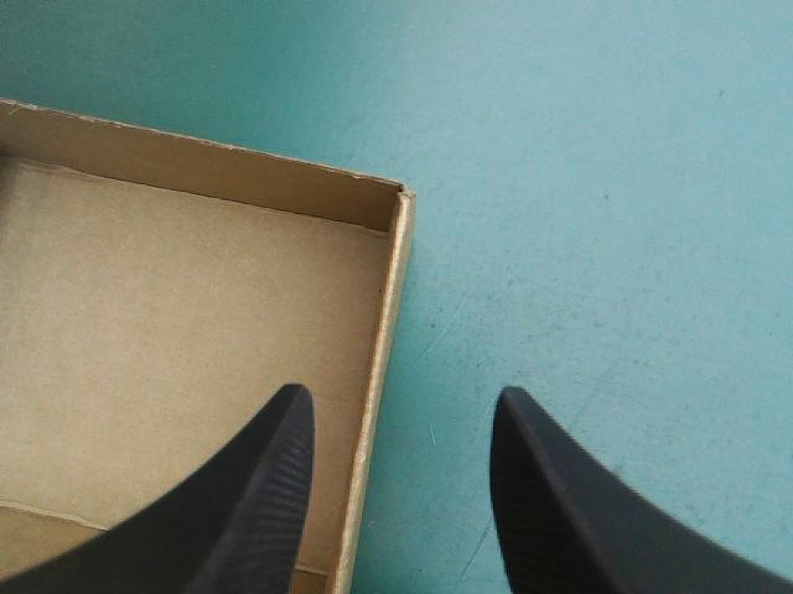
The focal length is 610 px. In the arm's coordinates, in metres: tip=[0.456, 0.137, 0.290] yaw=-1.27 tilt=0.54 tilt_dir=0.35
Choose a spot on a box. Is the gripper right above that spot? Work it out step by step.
Box: pixel (162, 285)
Spot straight below the gripper: (406, 399)
Error right in the image ≈ -0.132 m
Error up in the image ≈ 0.058 m
Image right, in the arm's axes = (cos(yaw), sin(yaw)) = (cos(-1.27), sin(-1.27)) = (0.296, -0.955)
Image up, in the arm's axes = (-sin(yaw), cos(yaw)) = (0.955, 0.296)
Move = error right * image right + error up * image up = -0.132 * (0.296, -0.955) + 0.058 * (0.955, 0.296) = (0.016, 0.143) m
Goal = tip + move = (0.456, 0.137) + (0.016, 0.143) = (0.472, 0.280) m
Distance to move = sqrt(0.016^2 + 0.143^2) = 0.144 m
Lined up (within 0.02 m)? 0.144 >= 0.02, so no
